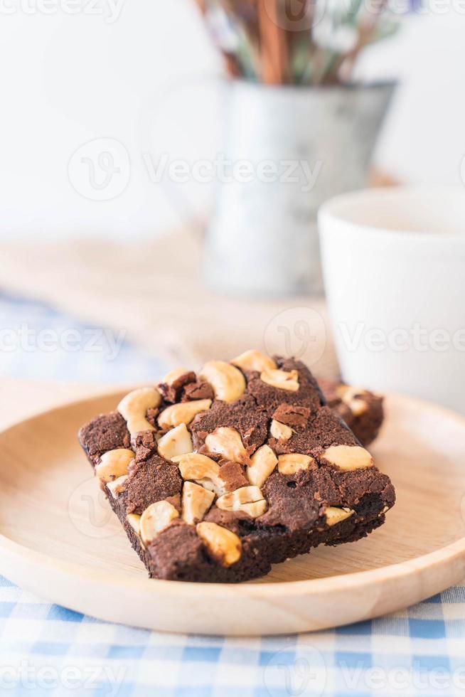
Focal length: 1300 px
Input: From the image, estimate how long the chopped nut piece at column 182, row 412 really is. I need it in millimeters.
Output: 18
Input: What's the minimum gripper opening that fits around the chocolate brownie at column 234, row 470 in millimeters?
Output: 70
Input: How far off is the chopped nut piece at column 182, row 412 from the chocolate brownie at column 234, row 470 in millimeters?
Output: 30
